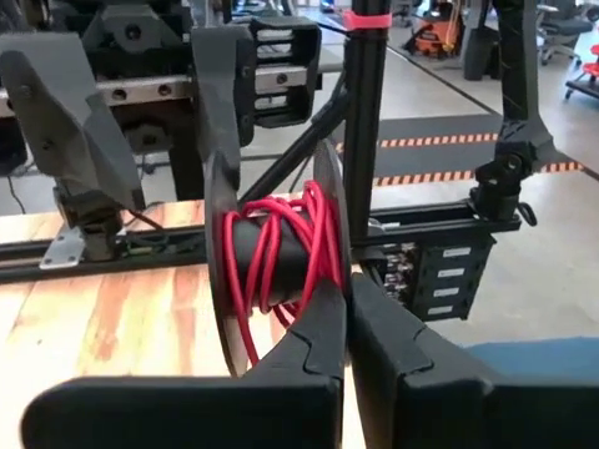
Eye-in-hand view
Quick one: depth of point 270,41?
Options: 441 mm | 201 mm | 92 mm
201 mm
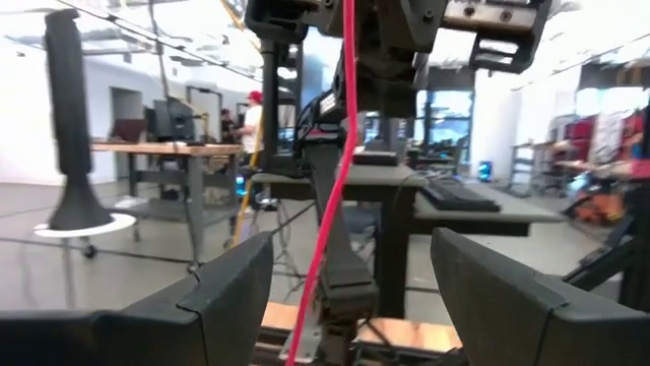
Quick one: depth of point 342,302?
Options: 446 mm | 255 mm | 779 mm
446 mm
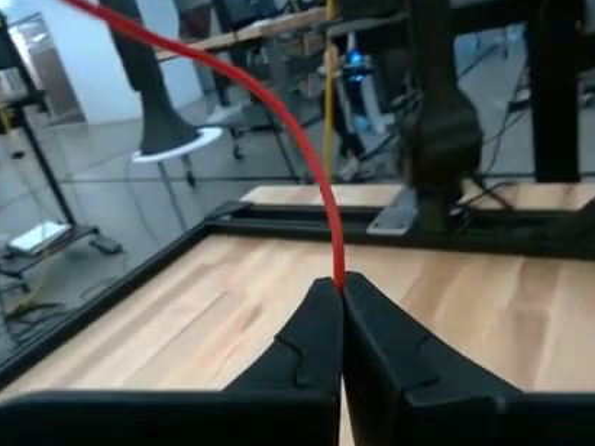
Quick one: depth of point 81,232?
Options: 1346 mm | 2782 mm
2782 mm
